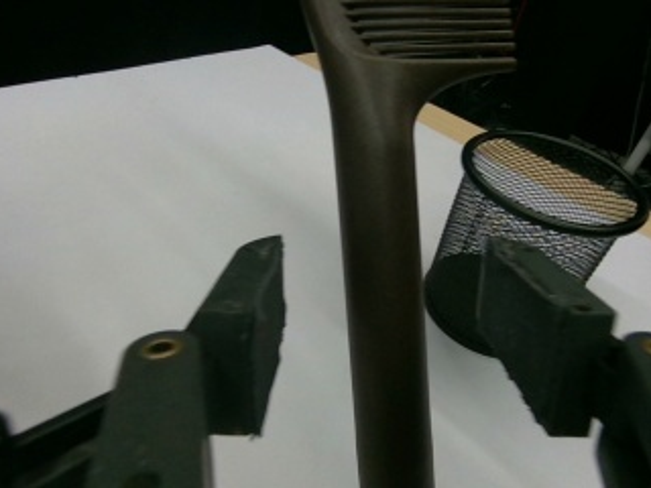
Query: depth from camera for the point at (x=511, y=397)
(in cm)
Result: around 22.4 cm
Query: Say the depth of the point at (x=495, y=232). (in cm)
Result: around 19.8 cm
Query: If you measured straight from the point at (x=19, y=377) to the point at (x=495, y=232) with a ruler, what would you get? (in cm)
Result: around 22.8 cm
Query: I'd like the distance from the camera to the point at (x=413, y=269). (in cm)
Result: around 9.2 cm
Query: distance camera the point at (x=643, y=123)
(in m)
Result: around 1.500 m
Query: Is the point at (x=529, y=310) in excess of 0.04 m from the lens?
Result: yes
